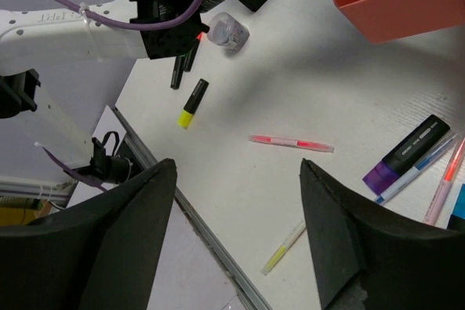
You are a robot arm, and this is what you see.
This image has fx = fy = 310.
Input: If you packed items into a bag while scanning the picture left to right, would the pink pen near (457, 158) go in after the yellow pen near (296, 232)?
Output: yes
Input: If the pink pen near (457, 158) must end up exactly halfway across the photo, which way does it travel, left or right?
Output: left
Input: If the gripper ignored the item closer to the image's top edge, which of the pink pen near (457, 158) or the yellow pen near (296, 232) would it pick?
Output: the yellow pen
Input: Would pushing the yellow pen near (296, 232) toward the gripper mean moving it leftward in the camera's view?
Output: yes
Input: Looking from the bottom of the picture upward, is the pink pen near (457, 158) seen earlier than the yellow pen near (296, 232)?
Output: no
